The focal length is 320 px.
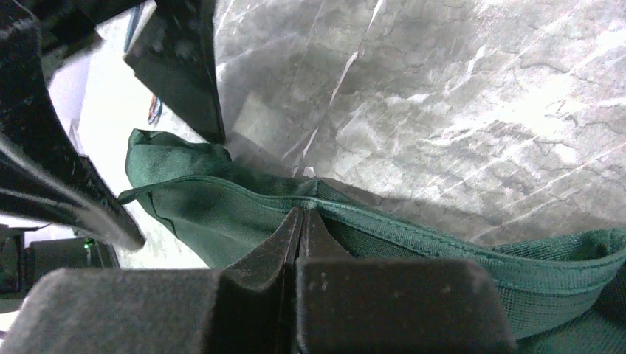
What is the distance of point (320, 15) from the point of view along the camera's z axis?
16.7 centimetres

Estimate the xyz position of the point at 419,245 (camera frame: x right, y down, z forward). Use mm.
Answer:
(35, 25, 111)

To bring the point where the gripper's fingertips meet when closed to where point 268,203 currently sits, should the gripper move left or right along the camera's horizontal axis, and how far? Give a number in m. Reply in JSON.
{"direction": "left", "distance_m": 0.019}

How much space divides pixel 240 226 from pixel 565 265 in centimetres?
13.5

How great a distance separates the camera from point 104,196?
0.130m

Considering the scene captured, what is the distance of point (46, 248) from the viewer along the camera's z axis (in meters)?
0.362

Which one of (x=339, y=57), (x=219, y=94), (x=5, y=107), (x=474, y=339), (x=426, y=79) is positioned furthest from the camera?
(x=219, y=94)

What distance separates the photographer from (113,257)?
0.377m

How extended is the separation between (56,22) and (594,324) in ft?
0.755

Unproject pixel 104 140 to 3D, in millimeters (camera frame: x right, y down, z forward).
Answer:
(-292, -48, 432)

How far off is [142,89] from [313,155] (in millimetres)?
268

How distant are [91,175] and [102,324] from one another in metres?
0.115

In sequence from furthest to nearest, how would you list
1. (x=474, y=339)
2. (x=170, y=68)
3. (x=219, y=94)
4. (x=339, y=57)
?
1. (x=219, y=94)
2. (x=170, y=68)
3. (x=339, y=57)
4. (x=474, y=339)

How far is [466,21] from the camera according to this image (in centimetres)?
11.6

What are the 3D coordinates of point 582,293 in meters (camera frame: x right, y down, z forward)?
(0.070, 0.031, 0.084)

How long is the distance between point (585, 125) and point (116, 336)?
11.8cm

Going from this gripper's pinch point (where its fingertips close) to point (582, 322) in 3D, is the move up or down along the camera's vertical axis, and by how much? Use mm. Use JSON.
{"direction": "down", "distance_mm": 22}

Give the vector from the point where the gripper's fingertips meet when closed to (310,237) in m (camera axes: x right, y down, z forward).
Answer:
(0.003, 0.001, -0.047)

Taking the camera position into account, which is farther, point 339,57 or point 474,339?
point 339,57

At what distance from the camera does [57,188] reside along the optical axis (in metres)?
0.115

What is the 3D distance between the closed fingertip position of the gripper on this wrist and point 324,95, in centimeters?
6.1

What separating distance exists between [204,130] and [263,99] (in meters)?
0.051

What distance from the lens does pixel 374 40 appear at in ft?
0.470

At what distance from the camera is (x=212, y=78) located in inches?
7.52

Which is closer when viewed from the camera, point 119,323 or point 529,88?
point 119,323

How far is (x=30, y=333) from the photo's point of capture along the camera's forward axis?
0.030m

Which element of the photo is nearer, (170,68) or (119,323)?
(119,323)
